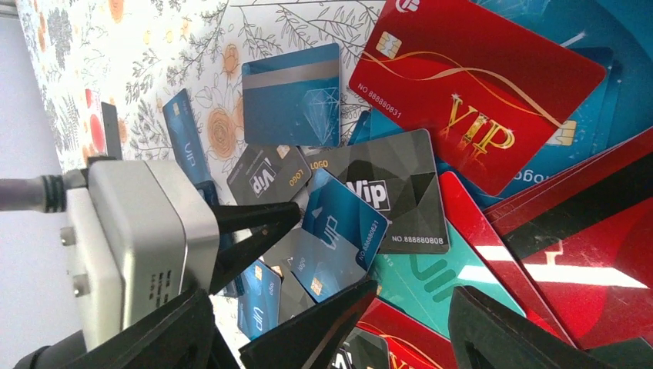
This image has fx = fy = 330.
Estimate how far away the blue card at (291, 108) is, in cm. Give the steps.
Real size ≈ 5.3 cm
Edges: (290, 53), (292, 144)
Size in pixels = √((292 - 290)² + (144 - 53)²) = 91 px
Depth = focal length · real size / size in pixels = 330 · 5.3 / 91 = 19.2 cm
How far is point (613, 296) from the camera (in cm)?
10.9
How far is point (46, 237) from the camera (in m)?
0.658
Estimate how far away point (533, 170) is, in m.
0.118
